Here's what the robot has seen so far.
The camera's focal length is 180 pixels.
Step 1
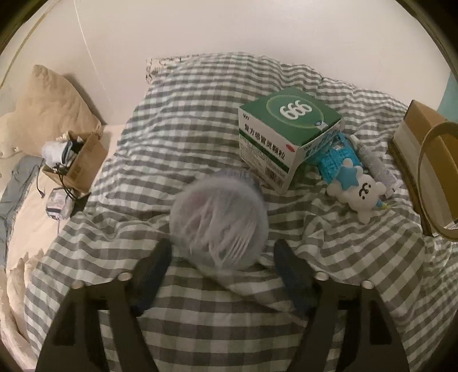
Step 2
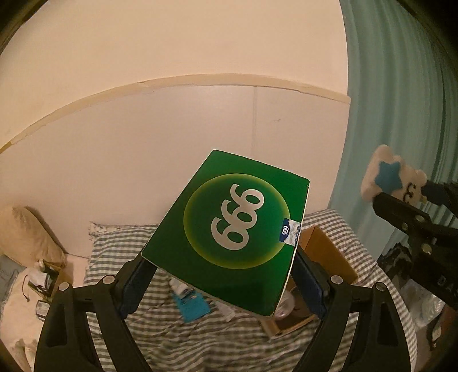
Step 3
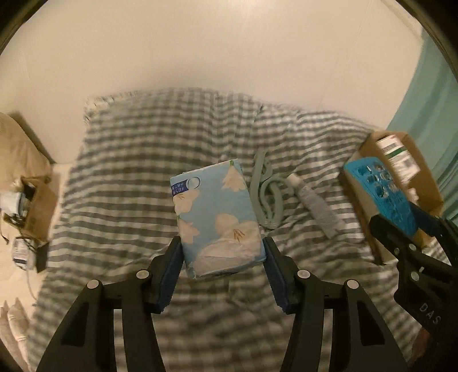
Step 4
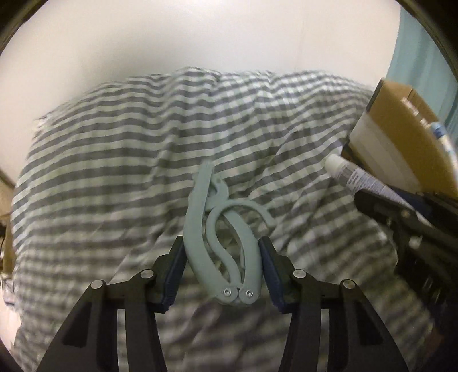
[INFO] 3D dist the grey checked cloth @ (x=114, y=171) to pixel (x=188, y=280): 12 cm
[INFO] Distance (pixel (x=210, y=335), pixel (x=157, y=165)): 15 cm
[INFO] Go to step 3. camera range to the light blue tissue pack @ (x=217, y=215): 11 cm
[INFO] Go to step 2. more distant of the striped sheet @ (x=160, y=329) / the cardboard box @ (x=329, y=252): the cardboard box
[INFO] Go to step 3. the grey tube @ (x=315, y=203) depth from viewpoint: 23 cm
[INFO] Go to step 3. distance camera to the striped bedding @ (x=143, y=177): 23 cm
